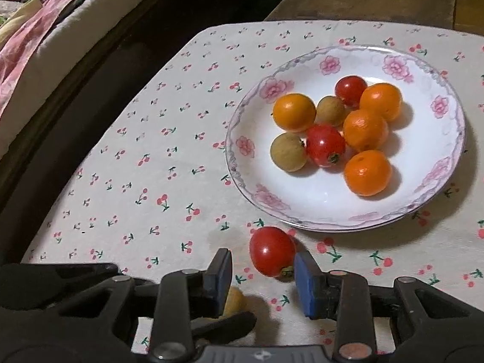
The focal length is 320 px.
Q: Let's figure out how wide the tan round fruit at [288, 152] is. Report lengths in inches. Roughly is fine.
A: 1 inch.
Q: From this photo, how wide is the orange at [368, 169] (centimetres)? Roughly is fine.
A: 3 centimetres.
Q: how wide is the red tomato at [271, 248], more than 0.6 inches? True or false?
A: True.
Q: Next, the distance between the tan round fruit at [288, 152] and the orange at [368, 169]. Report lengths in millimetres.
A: 63 millimetres.
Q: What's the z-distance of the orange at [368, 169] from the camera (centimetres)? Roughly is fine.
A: 20 centimetres.
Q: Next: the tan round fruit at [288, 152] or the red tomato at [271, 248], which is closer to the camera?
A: The red tomato.
